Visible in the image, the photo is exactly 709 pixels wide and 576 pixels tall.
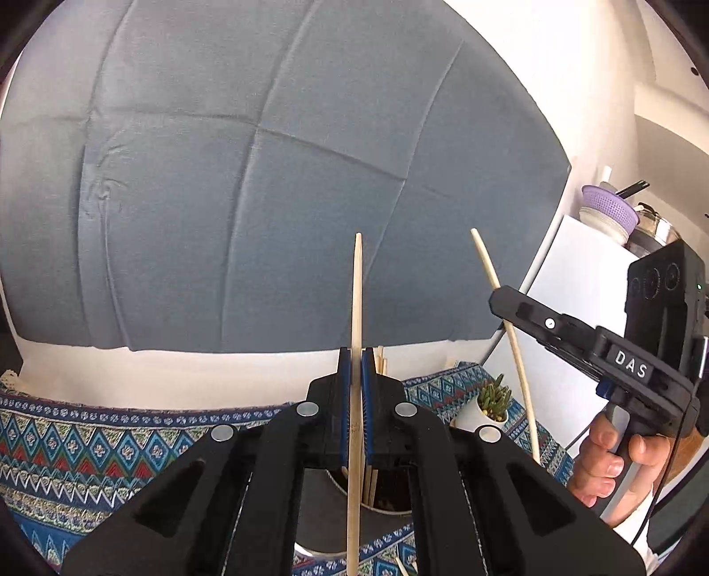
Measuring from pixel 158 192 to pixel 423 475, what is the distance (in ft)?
1.012

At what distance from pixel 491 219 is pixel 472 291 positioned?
0.179m

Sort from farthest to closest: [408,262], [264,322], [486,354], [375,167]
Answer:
[486,354]
[408,262]
[264,322]
[375,167]

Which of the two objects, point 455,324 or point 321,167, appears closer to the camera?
point 321,167

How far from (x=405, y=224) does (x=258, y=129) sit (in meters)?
0.246

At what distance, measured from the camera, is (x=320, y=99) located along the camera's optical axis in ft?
0.803

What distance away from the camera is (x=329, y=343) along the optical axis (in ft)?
1.500

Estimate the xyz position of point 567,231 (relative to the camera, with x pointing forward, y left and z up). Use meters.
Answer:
(0.653, -0.677, 0.183)

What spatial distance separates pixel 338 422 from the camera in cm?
7.3

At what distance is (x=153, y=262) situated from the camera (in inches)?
9.86

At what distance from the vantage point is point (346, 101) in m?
0.257

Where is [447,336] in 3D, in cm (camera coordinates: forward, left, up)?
(64.6, -23.6, -11.7)

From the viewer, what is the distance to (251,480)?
0.048m

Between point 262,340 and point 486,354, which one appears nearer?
point 262,340

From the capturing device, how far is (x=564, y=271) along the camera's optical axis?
664mm

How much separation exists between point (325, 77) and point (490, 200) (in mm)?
375

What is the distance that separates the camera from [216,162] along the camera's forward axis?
232mm

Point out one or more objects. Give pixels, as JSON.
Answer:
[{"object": "patterned cloth", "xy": [89, 443]}]
